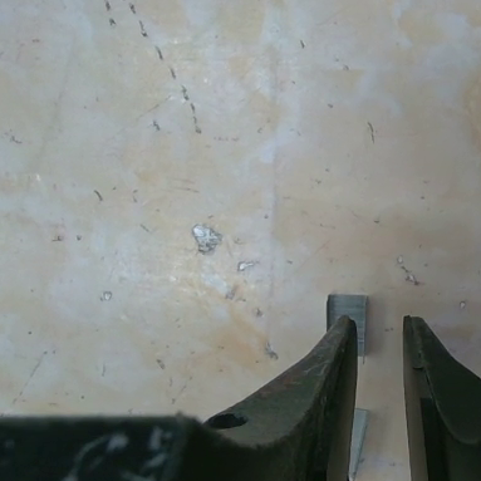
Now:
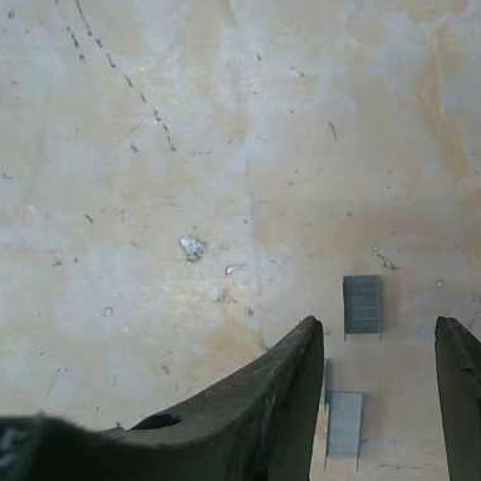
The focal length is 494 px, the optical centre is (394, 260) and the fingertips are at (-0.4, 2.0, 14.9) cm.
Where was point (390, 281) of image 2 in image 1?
[411, 297]
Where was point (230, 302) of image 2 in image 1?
[239, 300]
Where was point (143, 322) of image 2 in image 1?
[143, 311]
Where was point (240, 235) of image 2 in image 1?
[258, 230]
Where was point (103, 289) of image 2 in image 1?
[104, 271]
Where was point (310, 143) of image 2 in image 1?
[346, 142]
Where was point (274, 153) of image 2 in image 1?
[305, 148]
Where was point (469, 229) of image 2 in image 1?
out of view
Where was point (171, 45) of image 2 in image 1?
[210, 20]
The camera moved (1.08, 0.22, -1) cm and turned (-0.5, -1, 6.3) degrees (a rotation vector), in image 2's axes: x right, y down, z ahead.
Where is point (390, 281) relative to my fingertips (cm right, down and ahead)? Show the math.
Match in image 1: (411, 297)
Lens distortion: small
Corrected for the turn = (411, 297) rotated by (0.5, 1, -6.3) degrees = (423, 290)
Parallax in x = 423 - 390 = 33 px
Pixels from centre = 423 - 394 = 29 px
Depth = (focal length × move right - pixels from centre × move ahead) / parallax = (494 × 1.08 - 29 × (-1)) / 33 = (533.52 - (-29)) / 33 = 562.52 / 33 = 17.0 cm
Right of the camera = (x - centre x) × depth / focal length = (390 - 394) × 17.0 / 494 = -0.1 cm
Down from the camera = (y - centre y) × depth / focal length = (281 - 260) × 17.0 / 494 = 0.7 cm
From the fingertips = (right, down, depth) - fingertips = (-0.1, 0.7, 17.0) - (-0.4, 2.0, 14.9) = (0.3, -1.3, 2.1) cm
Between the fingers? no
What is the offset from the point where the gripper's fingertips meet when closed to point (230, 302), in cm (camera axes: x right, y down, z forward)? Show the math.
Match in image 1: (239, 300)
Lens distortion: small
Corrected for the turn = (239, 300) rotated by (0.5, 1, -6.3) degrees = (254, 312)
Parallax in x = 254 - 230 = 24 px
Pixels from centre = 254 - 394 = -140 px
Depth = (focal length × move right - pixels from centre × move ahead) / parallax = (494 × 1.08 - (-140) × (-1)) / 24 = (533.52 - 140) / 24 = 393.52 / 24 = 16.4 cm
Right of the camera = (x - centre x) × depth / focal length = (230 - 394) × 16.4 / 494 = -5.4 cm
Down from the camera = (y - centre y) × depth / focal length = (302 - 260) × 16.4 / 494 = 1.4 cm
From the fingertips = (right, down, depth) - fingertips = (-5.4, 1.4, 16.4) - (-0.4, 2.0, 14.9) = (-5.0, -0.6, 1.5) cm
Between the fingers? no
